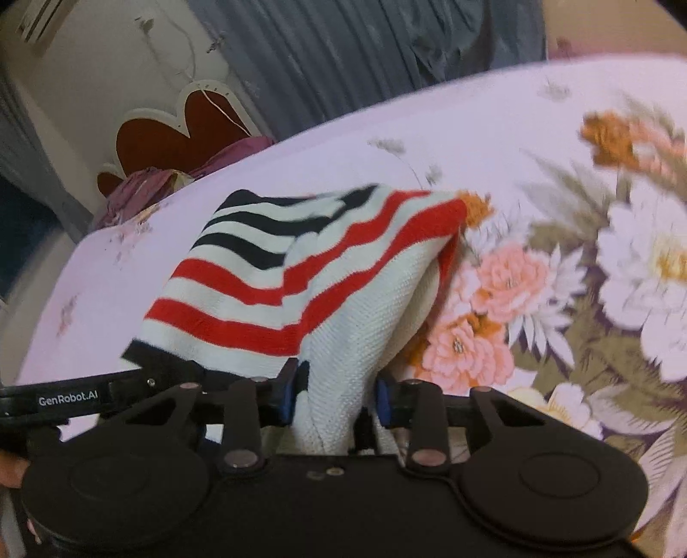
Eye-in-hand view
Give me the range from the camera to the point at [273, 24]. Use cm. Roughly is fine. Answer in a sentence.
The picture puts the point at [273, 24] at a depth of 101 cm.
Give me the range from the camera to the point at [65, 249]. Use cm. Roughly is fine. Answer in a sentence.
The picture puts the point at [65, 249] at a depth of 167 cm.
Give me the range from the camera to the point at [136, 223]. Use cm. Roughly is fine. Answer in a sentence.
The picture puts the point at [136, 223] at a depth of 60 cm.
